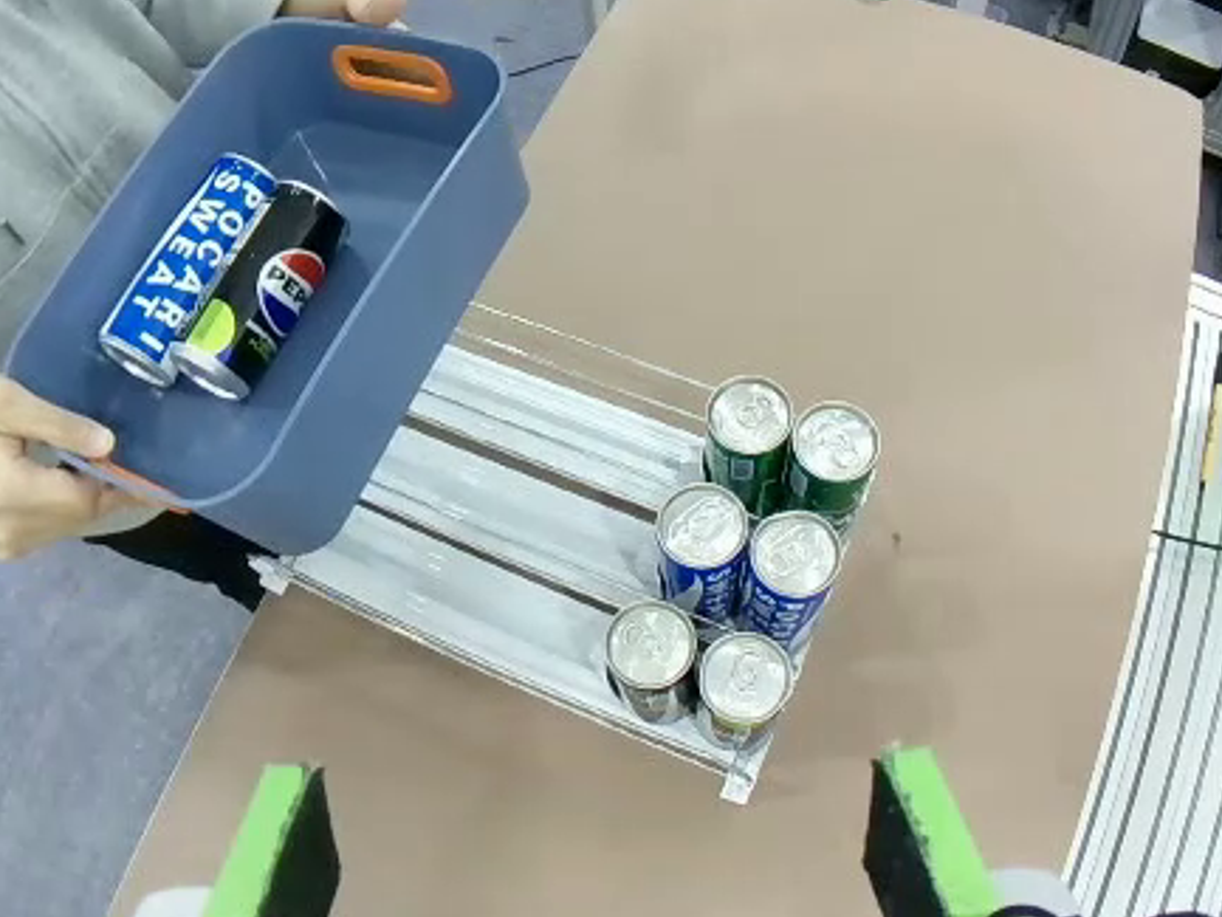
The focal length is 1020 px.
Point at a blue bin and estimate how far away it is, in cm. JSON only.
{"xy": [382, 119], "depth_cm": 58.5}
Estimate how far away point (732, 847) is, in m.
0.624
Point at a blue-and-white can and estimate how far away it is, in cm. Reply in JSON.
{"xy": [156, 311], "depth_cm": 50.5}
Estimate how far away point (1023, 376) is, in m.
0.749
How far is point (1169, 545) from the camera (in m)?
0.817
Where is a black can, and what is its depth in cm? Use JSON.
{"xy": [280, 266], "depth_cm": 51.4}
